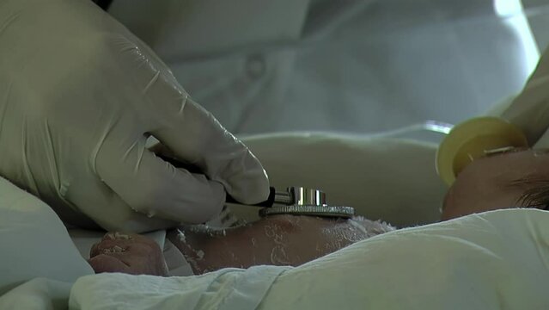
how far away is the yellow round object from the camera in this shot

662 mm

